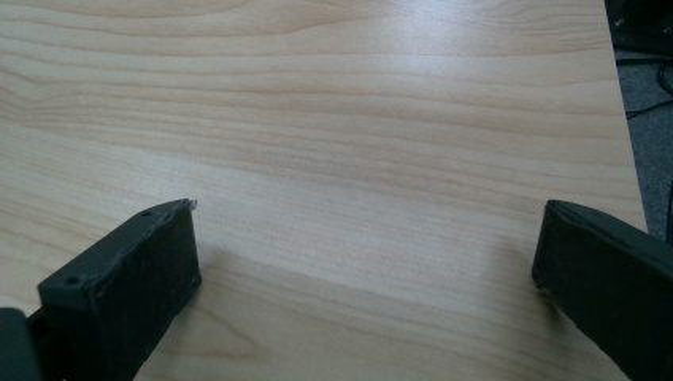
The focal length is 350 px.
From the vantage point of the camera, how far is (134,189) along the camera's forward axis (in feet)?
0.357

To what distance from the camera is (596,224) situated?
68 mm

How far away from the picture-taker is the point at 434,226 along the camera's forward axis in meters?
0.103

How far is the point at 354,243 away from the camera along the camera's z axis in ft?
0.331

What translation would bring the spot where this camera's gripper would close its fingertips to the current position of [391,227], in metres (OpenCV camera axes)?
(0.008, 0.005, -0.009)

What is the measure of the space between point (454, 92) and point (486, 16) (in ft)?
0.154

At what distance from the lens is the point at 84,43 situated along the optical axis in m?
0.138

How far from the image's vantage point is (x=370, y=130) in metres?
0.119

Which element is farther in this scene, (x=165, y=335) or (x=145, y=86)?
(x=145, y=86)

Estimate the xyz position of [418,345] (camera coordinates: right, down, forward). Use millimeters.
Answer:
(21, 40, 89)

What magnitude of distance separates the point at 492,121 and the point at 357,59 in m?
0.055

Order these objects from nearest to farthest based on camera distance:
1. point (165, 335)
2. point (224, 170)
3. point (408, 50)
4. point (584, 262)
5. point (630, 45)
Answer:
point (584, 262) → point (165, 335) → point (224, 170) → point (408, 50) → point (630, 45)

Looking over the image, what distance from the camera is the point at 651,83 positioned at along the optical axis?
1.083m

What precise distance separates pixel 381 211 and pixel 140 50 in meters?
0.115

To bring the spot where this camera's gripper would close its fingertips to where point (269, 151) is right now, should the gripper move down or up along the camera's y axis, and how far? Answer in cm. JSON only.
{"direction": "up", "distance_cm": 1.9}

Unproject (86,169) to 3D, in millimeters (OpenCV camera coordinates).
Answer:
(-82, -7, 112)

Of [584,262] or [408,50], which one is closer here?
[584,262]

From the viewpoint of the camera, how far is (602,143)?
0.116m

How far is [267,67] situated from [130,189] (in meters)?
0.065

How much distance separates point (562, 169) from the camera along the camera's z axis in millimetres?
112

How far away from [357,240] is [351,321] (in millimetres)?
23

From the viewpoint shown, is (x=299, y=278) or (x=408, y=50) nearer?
(x=299, y=278)

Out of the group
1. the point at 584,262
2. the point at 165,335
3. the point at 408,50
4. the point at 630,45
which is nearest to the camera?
the point at 584,262

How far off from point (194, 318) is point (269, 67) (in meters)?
0.091

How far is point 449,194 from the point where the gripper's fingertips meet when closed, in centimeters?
2.8

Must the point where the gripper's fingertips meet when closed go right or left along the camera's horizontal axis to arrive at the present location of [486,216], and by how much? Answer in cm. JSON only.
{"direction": "right", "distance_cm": 3.7}

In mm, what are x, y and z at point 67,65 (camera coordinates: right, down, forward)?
(-104, -48, 132)
